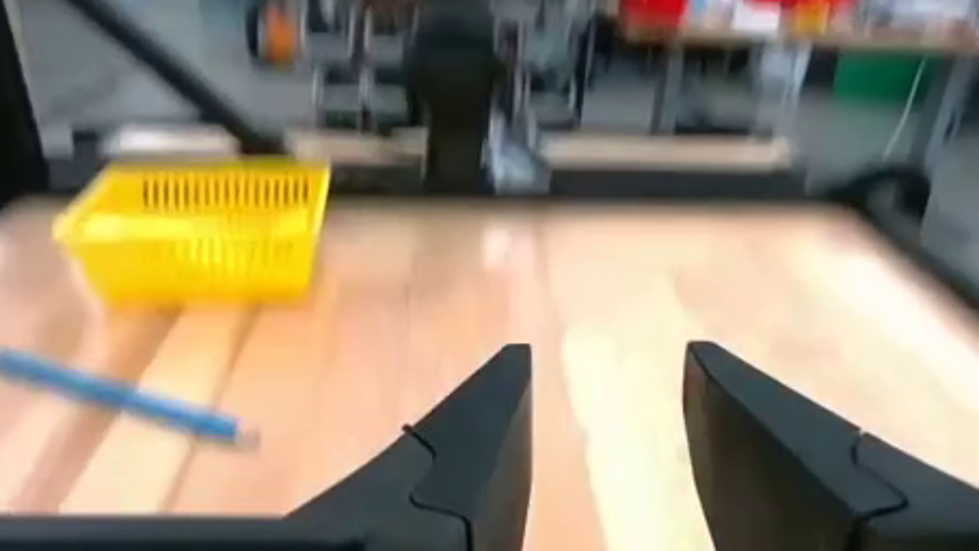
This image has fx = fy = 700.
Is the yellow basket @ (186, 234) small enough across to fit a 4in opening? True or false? false
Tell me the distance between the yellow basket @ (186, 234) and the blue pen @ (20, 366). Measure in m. 0.111m
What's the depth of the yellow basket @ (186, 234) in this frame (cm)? 42.5cm
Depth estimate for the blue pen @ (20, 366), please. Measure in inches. 14.8in
